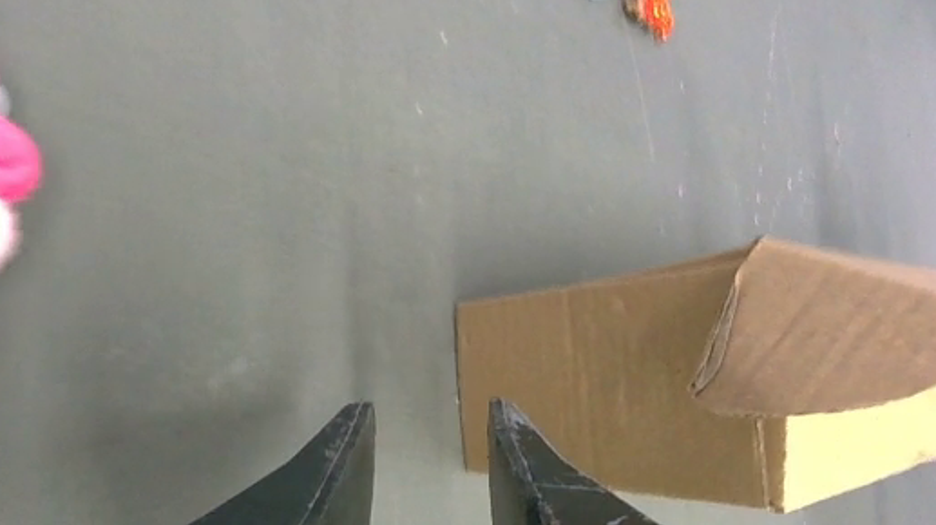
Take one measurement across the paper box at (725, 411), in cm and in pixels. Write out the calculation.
Physical span: about 5.2 cm
Opposite edges: (725, 254), (725, 502)
Apparent span = 502 - 254 = 248 px
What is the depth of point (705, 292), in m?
0.15
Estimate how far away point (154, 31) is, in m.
0.16
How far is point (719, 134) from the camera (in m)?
0.33
